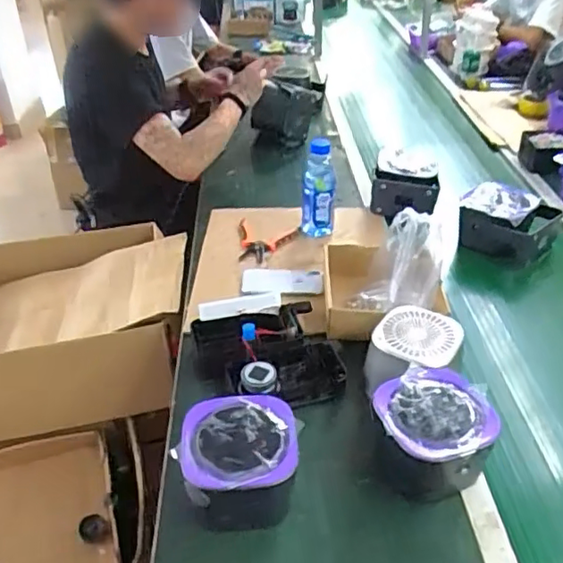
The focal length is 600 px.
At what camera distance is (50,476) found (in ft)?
3.862

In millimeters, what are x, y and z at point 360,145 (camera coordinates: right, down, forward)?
(264, -454, 1996)

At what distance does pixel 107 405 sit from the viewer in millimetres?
1174

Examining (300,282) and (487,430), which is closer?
(487,430)

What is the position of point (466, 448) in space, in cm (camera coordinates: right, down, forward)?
(22.6, 20.4, 73.2)

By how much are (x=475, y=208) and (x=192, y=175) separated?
0.644 meters

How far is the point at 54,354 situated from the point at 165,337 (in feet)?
0.675

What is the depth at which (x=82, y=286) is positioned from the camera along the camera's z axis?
4.542 ft

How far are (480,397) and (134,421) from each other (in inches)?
29.56

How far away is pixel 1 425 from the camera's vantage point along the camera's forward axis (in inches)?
45.59

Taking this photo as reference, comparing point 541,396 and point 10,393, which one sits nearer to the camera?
point 10,393

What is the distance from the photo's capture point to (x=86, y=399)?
1.160 meters

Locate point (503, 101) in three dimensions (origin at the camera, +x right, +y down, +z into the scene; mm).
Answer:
(807, -654, 2176)

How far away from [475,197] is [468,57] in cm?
121.8

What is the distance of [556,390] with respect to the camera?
4.224 ft

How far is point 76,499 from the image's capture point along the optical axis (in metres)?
1.159

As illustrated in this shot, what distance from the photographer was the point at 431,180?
4.514 feet

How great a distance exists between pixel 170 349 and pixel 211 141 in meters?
0.519

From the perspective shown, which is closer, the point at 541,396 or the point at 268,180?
the point at 541,396

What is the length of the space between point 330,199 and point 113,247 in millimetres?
526

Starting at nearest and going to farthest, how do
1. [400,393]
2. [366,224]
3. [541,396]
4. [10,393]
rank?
[400,393] < [10,393] < [541,396] < [366,224]

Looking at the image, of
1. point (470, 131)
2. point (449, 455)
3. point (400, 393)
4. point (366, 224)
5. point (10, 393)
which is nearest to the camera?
point (449, 455)

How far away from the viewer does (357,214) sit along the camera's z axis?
56.42 inches
